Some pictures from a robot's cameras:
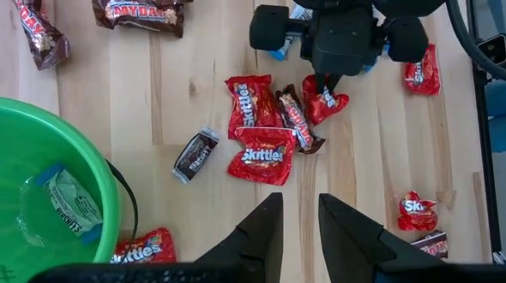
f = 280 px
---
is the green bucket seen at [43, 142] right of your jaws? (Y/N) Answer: N
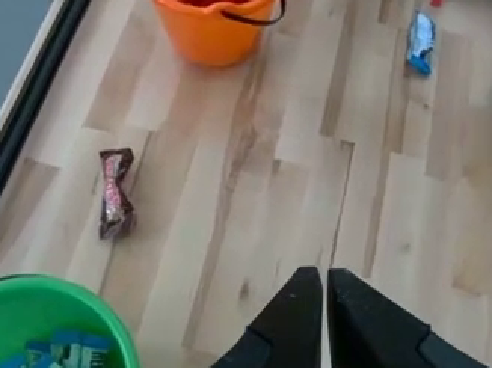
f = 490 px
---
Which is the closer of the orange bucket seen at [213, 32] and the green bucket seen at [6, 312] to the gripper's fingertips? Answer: the green bucket
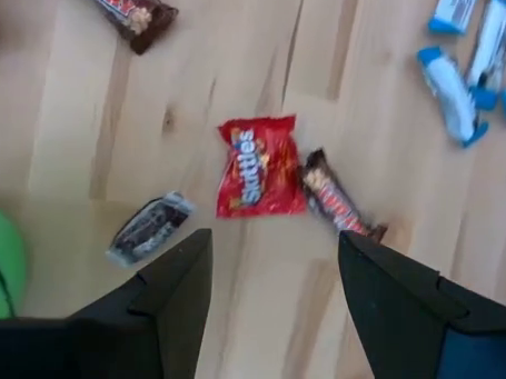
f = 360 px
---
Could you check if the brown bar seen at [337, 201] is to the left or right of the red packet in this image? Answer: right
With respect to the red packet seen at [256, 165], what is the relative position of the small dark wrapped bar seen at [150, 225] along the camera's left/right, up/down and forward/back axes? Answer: left 7.6 cm; down 4.4 cm; back 0.5 cm
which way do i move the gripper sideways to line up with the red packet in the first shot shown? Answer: left
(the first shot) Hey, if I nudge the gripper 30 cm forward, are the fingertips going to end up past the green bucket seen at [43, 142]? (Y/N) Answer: Y
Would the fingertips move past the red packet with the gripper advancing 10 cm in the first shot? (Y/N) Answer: N
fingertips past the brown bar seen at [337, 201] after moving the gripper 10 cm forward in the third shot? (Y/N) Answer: N
